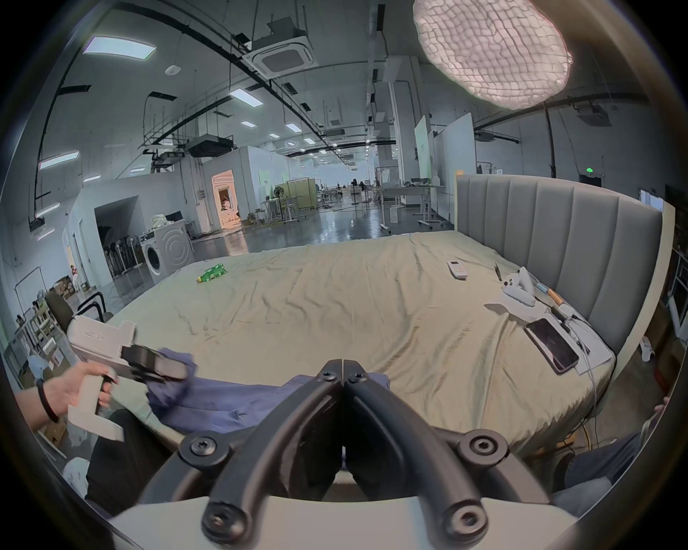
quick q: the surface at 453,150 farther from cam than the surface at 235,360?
yes

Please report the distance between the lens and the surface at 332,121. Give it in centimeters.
639

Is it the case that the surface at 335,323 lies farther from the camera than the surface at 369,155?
no

